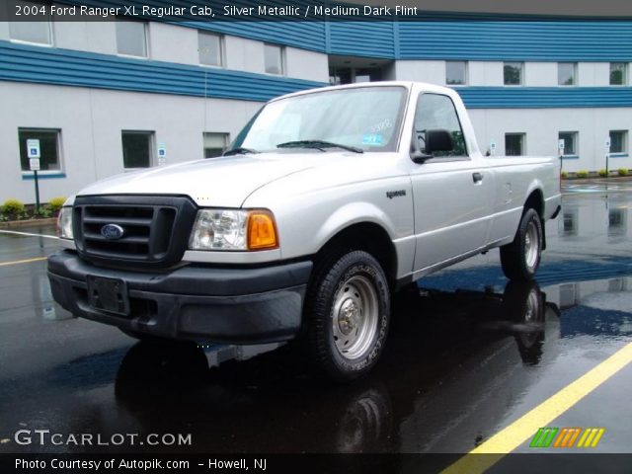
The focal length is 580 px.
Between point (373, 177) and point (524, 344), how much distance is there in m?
1.77

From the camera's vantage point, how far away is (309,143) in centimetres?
434

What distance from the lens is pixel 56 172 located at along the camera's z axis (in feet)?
58.9

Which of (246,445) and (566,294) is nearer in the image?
(246,445)

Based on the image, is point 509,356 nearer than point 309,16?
Yes

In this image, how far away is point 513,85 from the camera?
32.5 metres

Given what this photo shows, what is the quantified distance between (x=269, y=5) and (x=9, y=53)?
445 inches

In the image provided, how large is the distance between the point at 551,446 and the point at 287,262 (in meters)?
1.61

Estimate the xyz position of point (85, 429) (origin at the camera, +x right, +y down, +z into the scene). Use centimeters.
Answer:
(-124, 103, 312)

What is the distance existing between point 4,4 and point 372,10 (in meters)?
18.3

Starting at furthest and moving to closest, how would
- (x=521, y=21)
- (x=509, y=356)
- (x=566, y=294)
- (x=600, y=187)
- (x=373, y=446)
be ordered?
(x=521, y=21)
(x=600, y=187)
(x=566, y=294)
(x=509, y=356)
(x=373, y=446)

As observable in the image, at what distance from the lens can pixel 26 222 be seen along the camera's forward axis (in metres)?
15.5

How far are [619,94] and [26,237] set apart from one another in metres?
33.2

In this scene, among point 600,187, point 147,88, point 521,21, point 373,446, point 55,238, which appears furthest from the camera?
point 521,21

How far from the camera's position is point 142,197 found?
10.7ft

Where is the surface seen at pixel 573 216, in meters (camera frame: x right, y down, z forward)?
(5.82, -0.46, 13.20)

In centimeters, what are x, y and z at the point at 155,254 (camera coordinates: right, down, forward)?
(-86, 9, 314)

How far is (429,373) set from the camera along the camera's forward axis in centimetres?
382

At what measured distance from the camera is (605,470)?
2.63 metres

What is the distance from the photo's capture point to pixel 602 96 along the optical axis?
3369 centimetres

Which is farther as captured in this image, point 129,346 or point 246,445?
point 129,346

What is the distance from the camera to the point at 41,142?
17828 mm

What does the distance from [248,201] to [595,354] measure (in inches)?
107
